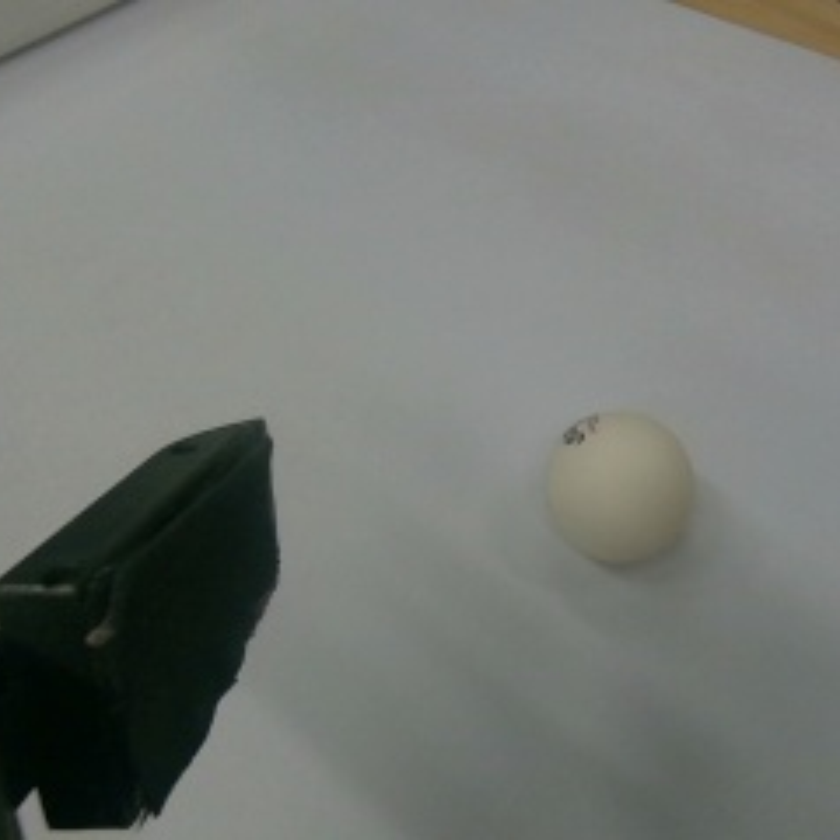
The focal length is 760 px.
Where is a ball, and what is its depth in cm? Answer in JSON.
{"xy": [621, 488], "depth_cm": 18.8}
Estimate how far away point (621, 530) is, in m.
0.189
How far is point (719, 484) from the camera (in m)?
0.230
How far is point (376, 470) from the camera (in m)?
0.235
